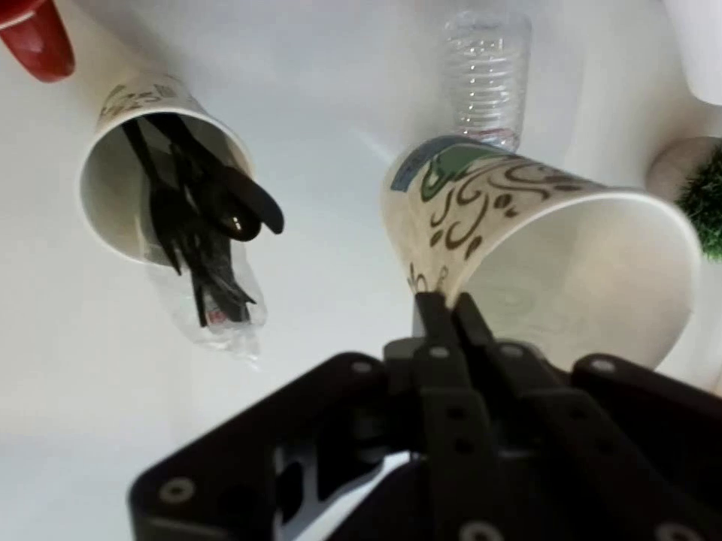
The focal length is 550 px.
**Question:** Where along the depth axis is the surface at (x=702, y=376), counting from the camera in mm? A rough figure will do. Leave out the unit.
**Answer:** 860

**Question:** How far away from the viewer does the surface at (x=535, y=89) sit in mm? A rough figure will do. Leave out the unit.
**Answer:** 474

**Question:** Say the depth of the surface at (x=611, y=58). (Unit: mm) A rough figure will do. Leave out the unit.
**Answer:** 487

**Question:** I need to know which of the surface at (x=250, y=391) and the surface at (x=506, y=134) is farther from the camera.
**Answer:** surface at (x=250, y=391)

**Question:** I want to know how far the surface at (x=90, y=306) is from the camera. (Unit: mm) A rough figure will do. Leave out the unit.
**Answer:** 425

